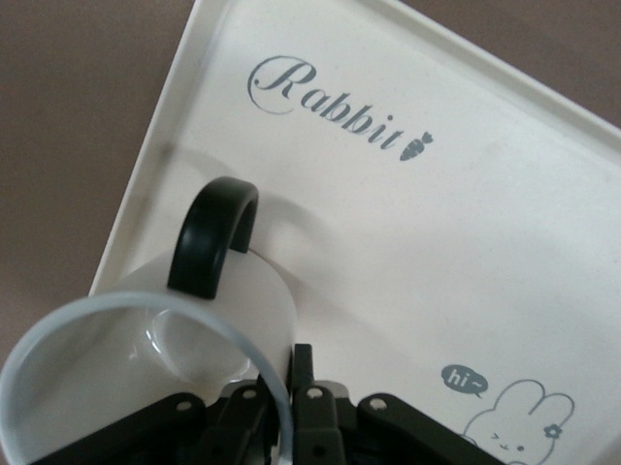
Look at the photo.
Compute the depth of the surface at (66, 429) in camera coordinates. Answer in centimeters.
15.1
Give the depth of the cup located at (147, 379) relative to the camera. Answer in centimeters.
19.1
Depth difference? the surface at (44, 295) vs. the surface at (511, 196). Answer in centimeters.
3.5
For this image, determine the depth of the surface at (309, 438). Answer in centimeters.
9.2
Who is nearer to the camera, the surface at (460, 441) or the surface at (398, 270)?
surface at (460, 441)
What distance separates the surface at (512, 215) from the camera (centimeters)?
17.5
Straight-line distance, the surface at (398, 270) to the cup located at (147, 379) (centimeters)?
13.9
